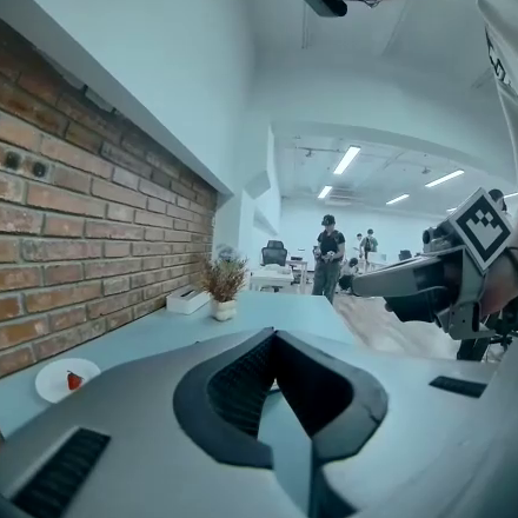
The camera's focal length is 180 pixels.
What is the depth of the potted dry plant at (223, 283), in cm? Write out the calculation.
Actual size ≈ 15.6 cm
Edges: (202, 277), (240, 288)
Size in the image = √((240 − 202)² + (288 − 277)²) = 40 px
Depth = focal length × actual size / size in the image = 180 × 15.6 / 40 = 70.2 cm
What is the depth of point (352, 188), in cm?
462.5
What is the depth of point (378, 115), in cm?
131.8
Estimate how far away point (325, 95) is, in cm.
132.3
